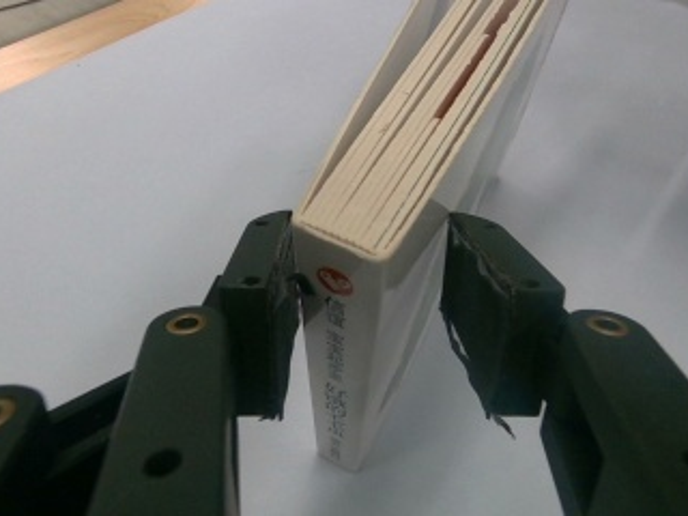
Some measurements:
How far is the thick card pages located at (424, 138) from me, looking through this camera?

9.9 centimeters.

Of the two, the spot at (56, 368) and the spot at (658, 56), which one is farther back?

The spot at (658, 56) is further.

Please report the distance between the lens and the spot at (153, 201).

The camera is 24.7 centimeters from the spot at (153, 201).

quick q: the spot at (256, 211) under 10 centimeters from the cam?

no

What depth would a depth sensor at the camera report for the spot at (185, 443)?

Depth: 5.4 centimeters.

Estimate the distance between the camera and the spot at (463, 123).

Around 10.2 centimeters.

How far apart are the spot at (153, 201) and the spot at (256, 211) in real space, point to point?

My estimate is 5.6 centimeters.

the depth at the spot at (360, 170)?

Maybe 9.5 centimeters.

